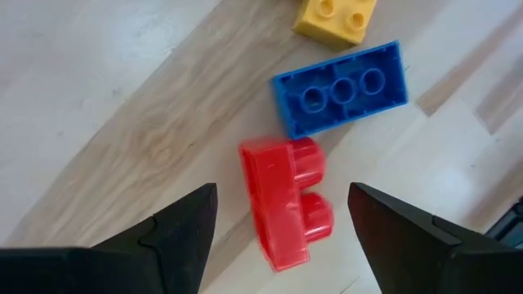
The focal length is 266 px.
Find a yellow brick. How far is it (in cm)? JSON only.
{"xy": [335, 19], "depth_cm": 12.5}
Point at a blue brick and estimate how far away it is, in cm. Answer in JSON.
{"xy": [343, 86], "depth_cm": 13.4}
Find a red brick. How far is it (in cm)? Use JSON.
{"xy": [288, 200], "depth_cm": 12.6}
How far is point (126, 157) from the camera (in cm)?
14.2
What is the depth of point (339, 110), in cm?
13.5
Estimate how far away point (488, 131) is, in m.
0.17
